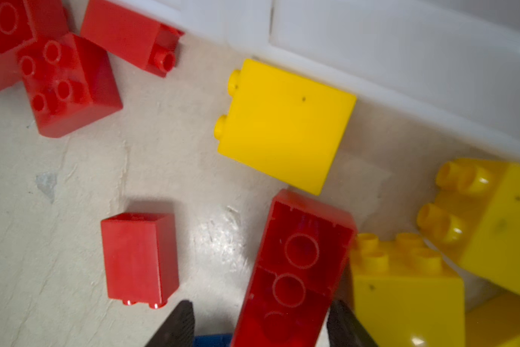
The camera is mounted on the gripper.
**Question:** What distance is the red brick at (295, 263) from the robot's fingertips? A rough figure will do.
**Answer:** The straight-line distance between the gripper tips and the red brick at (295, 263) is 1in.

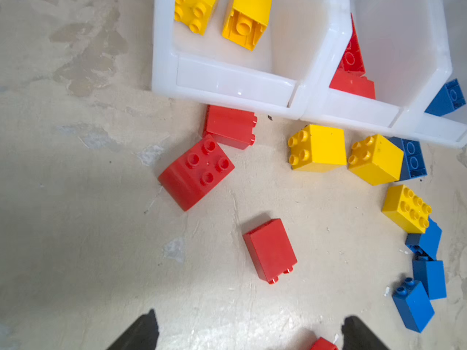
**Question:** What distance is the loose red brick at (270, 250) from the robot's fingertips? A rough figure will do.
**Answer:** The straight-line distance between the gripper tips and the loose red brick at (270, 250) is 4in.

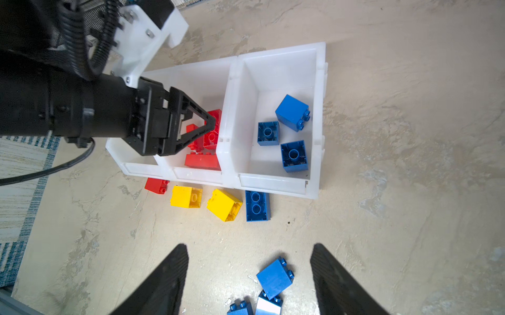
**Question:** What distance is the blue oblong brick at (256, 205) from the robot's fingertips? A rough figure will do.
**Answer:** The straight-line distance between the gripper tips and the blue oblong brick at (256, 205) is 7in.

